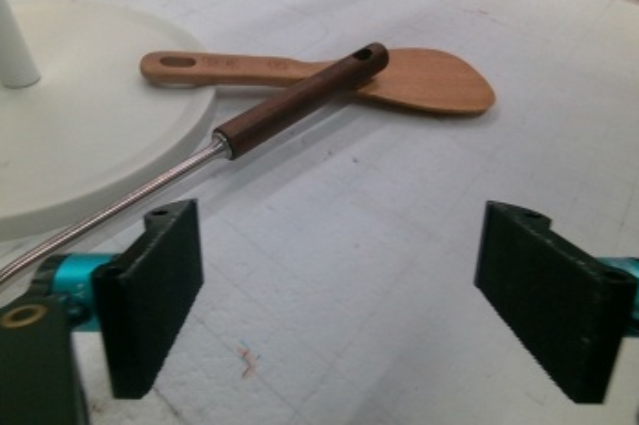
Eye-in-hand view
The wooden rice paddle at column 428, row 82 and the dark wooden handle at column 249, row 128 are 13.8 cm apart.
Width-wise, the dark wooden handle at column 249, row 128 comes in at 1.6 cm.
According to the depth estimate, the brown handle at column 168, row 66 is 22.8 cm from the camera.
